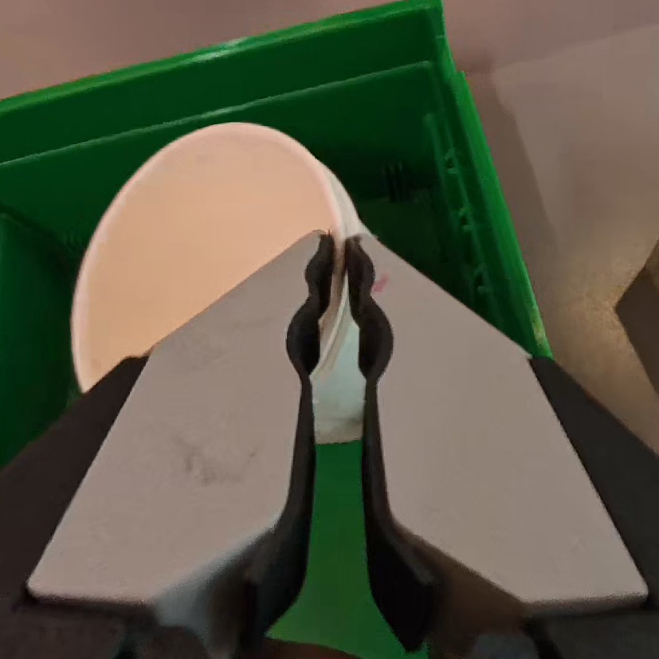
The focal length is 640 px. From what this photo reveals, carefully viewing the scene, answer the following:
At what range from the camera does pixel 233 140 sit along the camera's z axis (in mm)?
167

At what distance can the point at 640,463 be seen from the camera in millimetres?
79

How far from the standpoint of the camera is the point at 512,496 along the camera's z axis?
0.075 meters

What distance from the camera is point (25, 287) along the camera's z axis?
0.289m

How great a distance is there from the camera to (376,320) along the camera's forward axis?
107mm

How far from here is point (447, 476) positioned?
0.078m

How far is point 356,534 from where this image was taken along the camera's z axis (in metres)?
0.257

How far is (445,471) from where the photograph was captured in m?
0.078

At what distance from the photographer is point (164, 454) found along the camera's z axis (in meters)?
0.081
